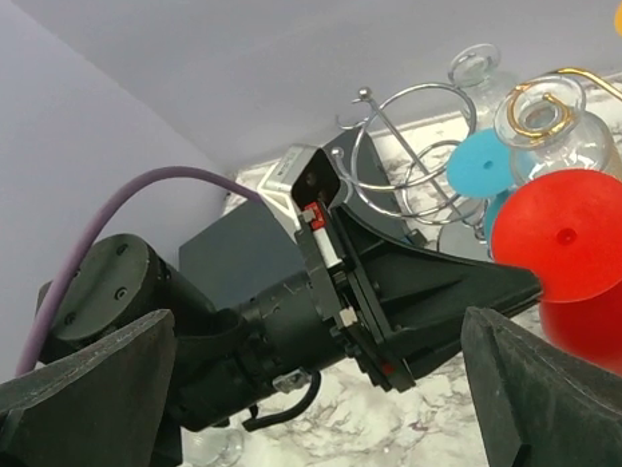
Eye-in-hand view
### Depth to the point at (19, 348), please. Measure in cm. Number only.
83.3

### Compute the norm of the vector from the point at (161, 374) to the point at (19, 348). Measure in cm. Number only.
82.3

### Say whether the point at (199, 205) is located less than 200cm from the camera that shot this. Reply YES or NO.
YES.

